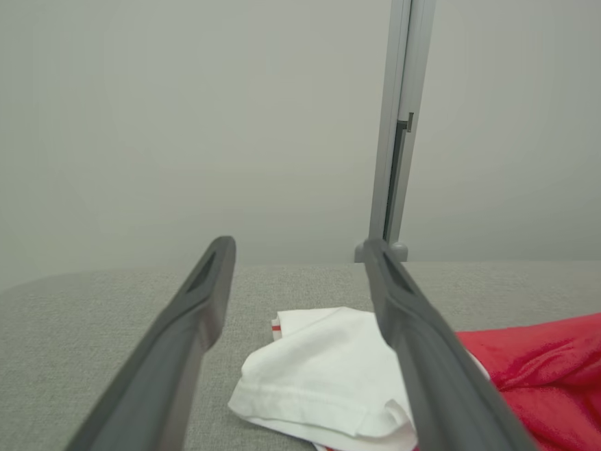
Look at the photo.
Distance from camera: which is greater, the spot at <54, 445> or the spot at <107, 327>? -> the spot at <107, 327>
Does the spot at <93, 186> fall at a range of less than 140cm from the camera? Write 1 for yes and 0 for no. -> 1
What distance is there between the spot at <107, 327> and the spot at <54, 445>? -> 11.3cm
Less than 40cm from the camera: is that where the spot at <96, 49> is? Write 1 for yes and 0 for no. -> 0
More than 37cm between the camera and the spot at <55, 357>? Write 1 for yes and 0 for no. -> 0
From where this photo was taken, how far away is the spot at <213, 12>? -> 53.4cm
